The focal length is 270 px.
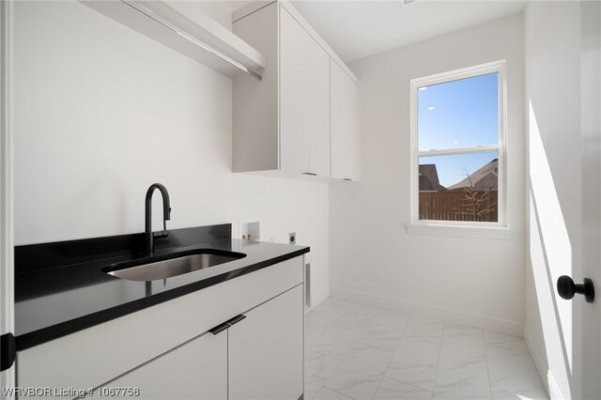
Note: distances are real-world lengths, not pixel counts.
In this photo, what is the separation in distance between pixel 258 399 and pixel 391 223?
2196mm

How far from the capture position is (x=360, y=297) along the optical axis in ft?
10.2

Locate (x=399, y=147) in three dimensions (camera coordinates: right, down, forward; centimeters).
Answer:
(105, -55, 288)

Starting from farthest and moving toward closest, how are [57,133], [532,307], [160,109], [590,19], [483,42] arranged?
1. [483,42]
2. [532,307]
3. [160,109]
4. [57,133]
5. [590,19]

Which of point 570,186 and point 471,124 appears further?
point 471,124

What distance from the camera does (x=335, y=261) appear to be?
10.8ft

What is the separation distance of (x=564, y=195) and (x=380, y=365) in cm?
153

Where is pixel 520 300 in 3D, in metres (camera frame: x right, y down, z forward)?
(1.91, 0.87, 2.37)

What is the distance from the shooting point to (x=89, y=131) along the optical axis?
47.6 inches

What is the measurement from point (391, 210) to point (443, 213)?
507mm

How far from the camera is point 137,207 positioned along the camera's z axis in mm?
1391

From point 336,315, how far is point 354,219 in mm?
1056

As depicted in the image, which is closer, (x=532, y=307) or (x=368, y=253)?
(x=532, y=307)

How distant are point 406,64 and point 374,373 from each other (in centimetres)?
286

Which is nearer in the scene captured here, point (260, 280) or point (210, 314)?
point (210, 314)

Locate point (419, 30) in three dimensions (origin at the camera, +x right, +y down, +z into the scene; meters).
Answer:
(1.14, -1.62, 2.61)

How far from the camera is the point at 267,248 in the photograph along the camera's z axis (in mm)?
1501

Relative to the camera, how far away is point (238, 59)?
1.65m

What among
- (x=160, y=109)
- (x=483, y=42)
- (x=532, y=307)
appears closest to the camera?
(x=160, y=109)

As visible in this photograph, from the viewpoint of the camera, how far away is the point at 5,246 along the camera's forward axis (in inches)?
17.7

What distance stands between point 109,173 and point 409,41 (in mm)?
2938

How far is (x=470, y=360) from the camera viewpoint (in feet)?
6.63

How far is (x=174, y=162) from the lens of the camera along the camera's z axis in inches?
61.8
